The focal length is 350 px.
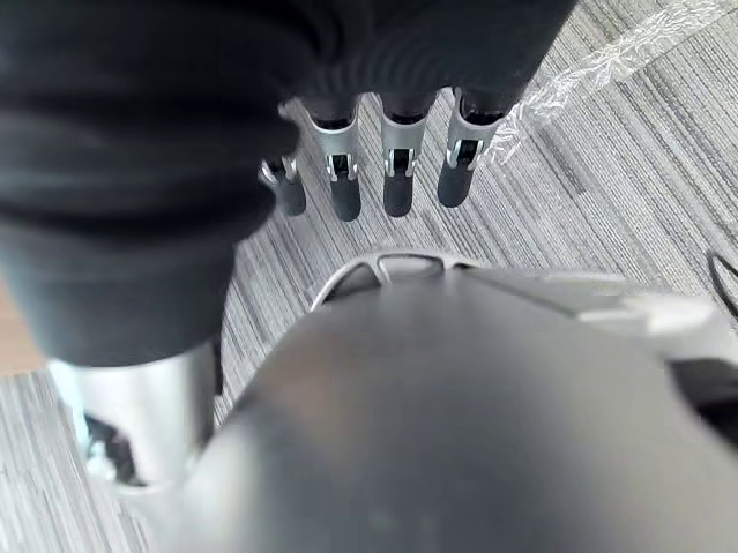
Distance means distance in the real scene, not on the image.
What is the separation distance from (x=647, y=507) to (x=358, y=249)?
600 mm

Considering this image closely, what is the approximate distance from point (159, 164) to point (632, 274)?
592 millimetres

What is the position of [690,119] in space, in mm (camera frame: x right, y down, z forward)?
(431, -211, 480)

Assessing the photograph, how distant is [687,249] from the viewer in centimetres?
47.1

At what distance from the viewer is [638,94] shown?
1.656 ft

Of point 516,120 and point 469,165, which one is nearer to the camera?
point 469,165

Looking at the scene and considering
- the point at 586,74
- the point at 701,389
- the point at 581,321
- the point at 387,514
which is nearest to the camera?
the point at 387,514

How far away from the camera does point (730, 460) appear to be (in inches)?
2.64

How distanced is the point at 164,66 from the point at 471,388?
0.271 ft

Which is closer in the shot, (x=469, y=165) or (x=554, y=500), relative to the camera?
(x=554, y=500)

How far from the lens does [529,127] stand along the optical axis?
554mm

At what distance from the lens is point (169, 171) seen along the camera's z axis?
4.5 centimetres

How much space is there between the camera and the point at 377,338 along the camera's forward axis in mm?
103

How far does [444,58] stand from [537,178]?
1.768 feet

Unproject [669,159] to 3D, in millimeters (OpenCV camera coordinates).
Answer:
(407, -158, 486)

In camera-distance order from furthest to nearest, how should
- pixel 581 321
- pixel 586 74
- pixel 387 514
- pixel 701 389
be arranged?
1. pixel 586 74
2. pixel 581 321
3. pixel 701 389
4. pixel 387 514

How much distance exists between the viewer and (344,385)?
8.7cm

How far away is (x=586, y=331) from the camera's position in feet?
0.336

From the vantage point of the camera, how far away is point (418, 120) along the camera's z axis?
0.147 m

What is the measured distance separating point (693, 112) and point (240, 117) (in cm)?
65.5

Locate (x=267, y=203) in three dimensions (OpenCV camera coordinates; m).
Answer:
(-0.018, -0.013, 0.061)

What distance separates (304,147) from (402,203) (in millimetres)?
566

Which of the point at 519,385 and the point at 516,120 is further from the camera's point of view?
the point at 516,120
